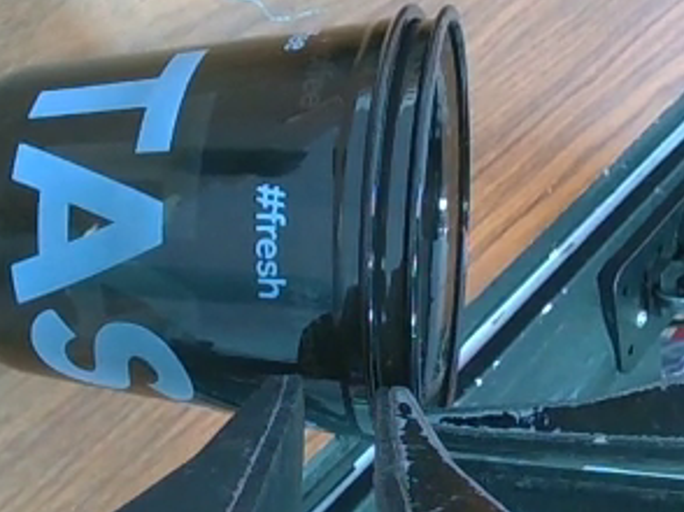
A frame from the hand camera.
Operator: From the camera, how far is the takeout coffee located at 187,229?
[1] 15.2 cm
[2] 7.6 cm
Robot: [1] 15.2 cm
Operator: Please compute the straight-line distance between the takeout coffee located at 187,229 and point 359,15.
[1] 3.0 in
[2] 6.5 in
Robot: [2] 6.5 in
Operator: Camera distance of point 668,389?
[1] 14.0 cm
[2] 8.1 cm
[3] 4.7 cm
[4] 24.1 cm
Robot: [1] 14.0 cm
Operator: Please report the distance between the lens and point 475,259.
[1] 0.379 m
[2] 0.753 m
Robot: [1] 0.379 m
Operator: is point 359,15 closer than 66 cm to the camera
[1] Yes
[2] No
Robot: [1] Yes
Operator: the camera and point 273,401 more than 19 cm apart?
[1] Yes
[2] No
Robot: [2] No
